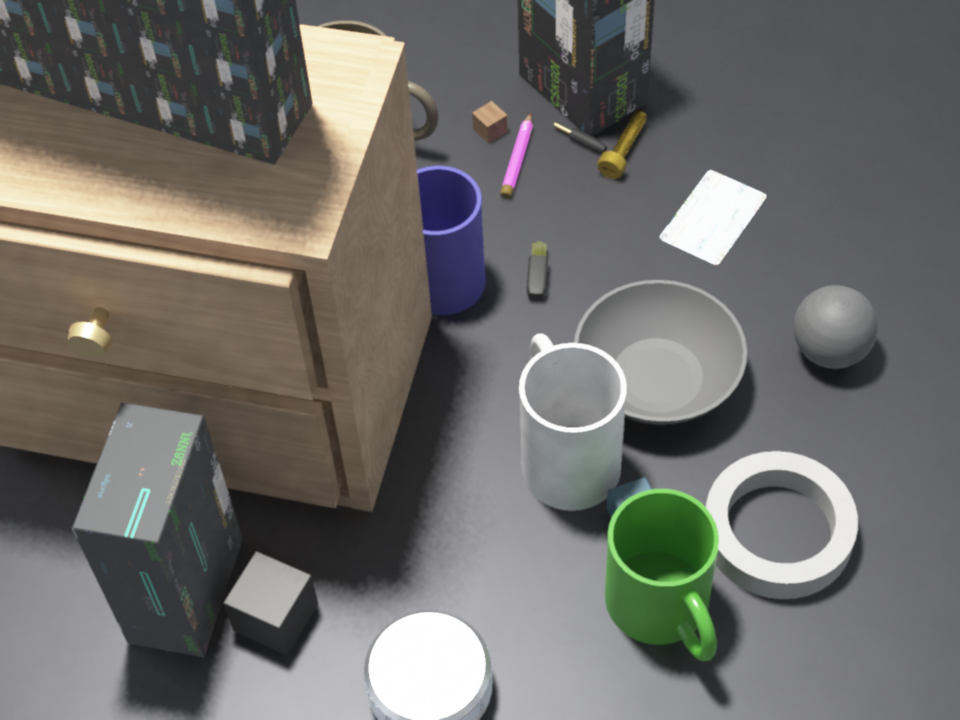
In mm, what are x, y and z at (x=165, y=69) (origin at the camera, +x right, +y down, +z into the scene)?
(-185, -171, 983)

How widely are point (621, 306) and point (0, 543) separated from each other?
49.5 cm

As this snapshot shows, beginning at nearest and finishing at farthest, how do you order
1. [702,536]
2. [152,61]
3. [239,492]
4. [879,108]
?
[152,61], [702,536], [239,492], [879,108]

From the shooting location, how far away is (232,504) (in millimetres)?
1227

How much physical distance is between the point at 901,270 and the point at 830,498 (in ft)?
0.780

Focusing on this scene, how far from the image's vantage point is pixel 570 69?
4.527 feet

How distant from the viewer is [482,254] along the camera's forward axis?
1297mm

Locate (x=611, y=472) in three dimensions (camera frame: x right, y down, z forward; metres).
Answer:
(0.094, 0.080, 1.195)

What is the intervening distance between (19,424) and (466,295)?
1.152ft

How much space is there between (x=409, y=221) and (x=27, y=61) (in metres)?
0.286

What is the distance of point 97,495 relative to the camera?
1043 millimetres

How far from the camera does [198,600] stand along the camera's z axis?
3.687 ft

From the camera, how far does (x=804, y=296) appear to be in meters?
1.317

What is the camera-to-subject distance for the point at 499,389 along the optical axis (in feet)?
4.189

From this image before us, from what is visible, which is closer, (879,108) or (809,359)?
(809,359)

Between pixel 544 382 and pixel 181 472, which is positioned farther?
pixel 544 382

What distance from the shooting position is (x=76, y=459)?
1.234 metres
